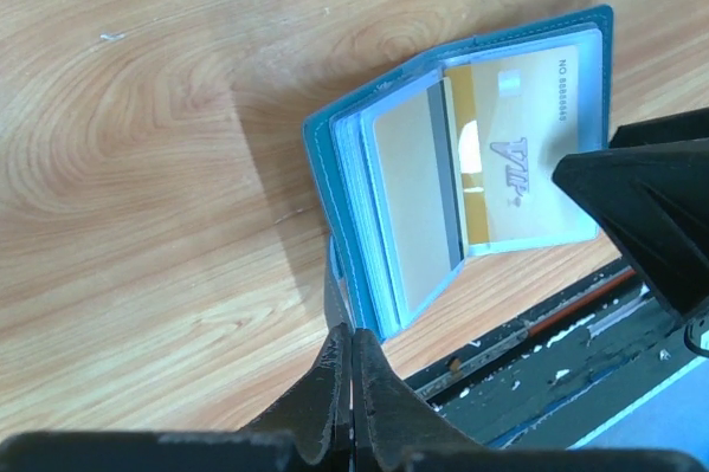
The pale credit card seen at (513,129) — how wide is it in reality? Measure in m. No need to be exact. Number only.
0.05

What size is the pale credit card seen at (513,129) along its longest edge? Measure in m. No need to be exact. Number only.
0.08

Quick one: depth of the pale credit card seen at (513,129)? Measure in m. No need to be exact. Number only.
0.22

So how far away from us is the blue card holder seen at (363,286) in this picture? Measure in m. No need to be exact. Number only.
0.20

